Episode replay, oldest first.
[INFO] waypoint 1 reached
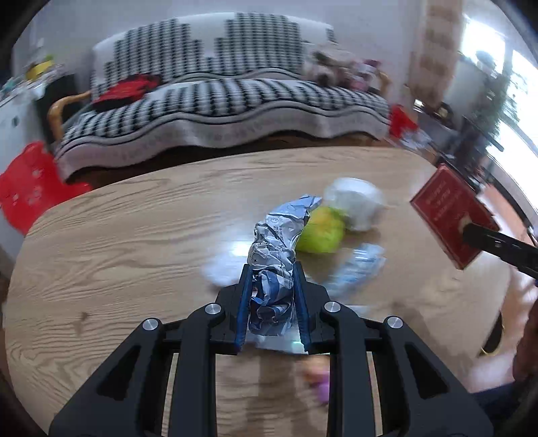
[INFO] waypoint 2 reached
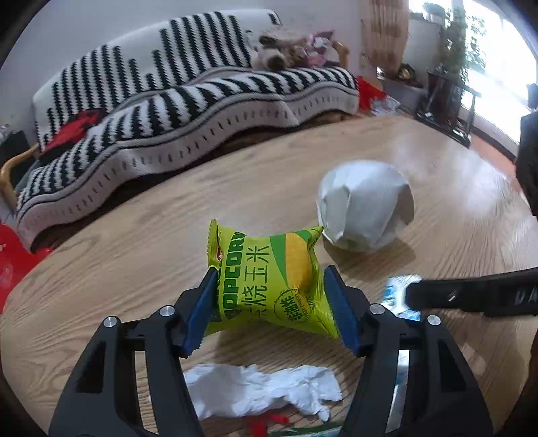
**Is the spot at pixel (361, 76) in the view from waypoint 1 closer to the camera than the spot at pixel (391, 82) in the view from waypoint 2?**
Yes.

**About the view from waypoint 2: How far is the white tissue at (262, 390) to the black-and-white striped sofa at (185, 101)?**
Approx. 0.706 m.

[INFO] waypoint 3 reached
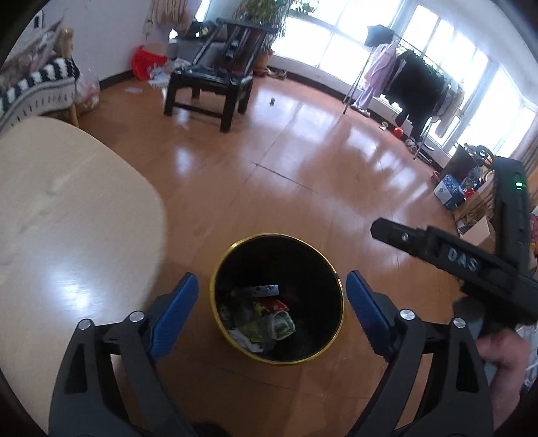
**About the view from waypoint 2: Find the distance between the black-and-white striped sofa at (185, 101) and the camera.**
Approx. 0.543 m.

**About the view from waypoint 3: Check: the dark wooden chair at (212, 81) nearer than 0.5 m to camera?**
No.

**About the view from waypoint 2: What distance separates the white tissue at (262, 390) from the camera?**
Approx. 0.085 m.

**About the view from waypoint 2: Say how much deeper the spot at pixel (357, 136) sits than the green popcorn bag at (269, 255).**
Approx. 0.220 m.

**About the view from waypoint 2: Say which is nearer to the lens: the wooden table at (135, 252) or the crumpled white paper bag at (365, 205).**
The crumpled white paper bag.

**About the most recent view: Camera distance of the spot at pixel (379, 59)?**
Approx. 1.442 m.

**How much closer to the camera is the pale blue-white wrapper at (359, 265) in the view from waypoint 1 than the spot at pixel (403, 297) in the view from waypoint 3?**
0.491 m.

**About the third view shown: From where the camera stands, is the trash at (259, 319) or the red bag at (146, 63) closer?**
The trash.

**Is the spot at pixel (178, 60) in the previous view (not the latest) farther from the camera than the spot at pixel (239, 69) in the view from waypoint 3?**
No.

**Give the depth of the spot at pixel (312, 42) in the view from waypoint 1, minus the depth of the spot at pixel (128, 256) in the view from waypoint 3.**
0.836 m.

